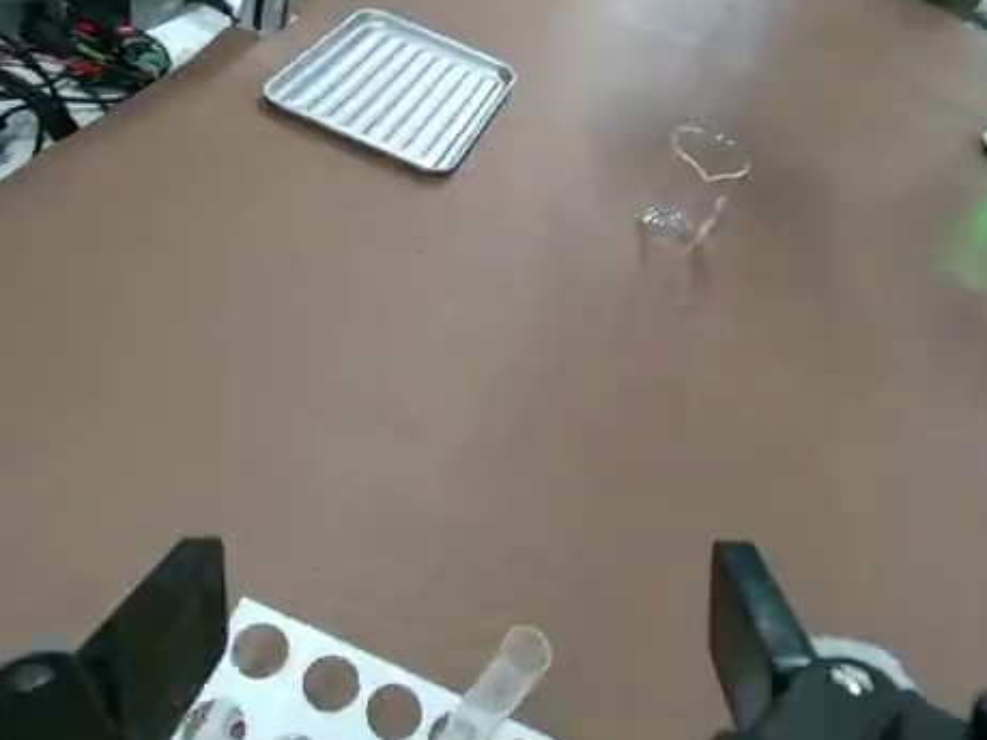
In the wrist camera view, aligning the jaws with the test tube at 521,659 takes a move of 0.7 cm to the right and 10.6 cm down.
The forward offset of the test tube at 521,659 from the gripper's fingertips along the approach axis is 13.7 cm.
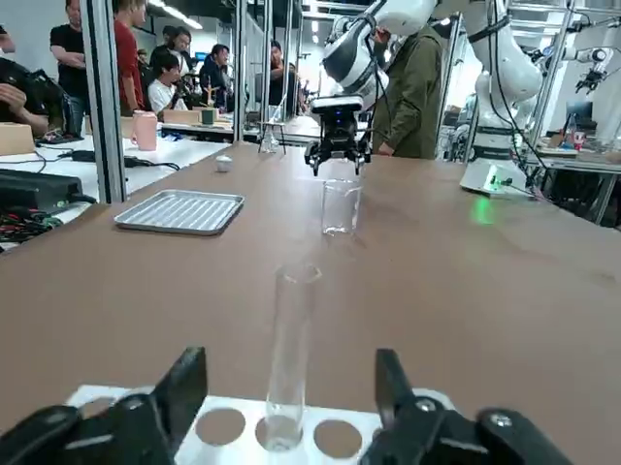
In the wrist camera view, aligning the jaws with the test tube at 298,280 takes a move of 0.3 cm to the right and 3.3 cm up.
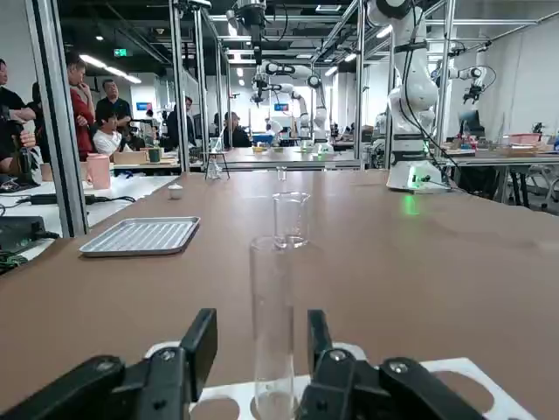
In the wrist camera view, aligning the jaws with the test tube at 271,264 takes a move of 0.5 cm to the right and 3.4 cm up.
